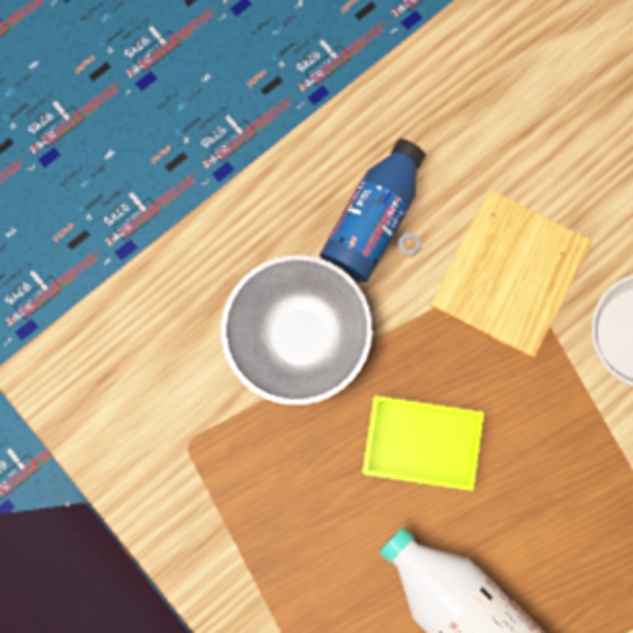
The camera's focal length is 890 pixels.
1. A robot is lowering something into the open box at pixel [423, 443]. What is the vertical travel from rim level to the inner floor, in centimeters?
2.0cm
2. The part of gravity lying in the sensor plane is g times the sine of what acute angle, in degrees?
10 degrees
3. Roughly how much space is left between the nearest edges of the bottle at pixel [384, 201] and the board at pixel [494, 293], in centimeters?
5.7cm
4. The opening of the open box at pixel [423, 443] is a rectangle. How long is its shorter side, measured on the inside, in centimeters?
6.1cm
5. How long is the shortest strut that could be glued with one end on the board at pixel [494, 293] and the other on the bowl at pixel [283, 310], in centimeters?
6.4cm
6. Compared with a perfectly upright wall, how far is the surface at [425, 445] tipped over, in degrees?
90 degrees
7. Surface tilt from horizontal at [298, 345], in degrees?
0 degrees
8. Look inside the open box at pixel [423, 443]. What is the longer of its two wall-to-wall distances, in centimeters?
8.9cm
